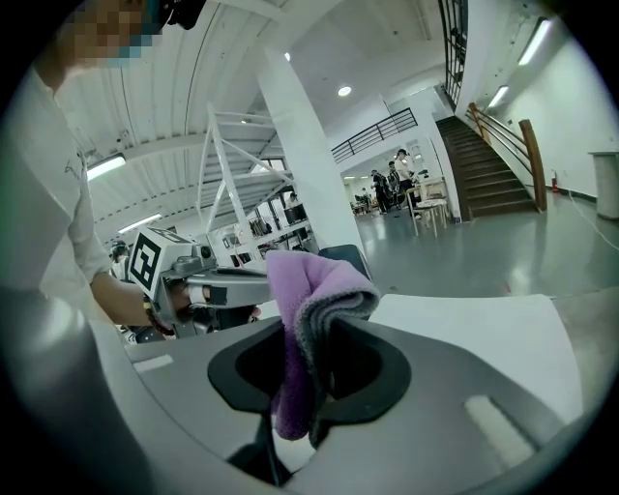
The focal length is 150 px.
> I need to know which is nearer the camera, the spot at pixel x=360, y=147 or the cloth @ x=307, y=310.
the cloth @ x=307, y=310
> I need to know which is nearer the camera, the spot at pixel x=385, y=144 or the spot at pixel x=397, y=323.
the spot at pixel x=397, y=323
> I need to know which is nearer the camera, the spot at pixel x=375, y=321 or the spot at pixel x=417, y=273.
the spot at pixel x=375, y=321
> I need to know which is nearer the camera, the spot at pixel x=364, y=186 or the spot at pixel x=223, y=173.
the spot at pixel x=223, y=173
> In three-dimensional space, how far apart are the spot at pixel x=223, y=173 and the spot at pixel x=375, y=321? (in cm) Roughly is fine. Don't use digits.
one hundred two centimetres
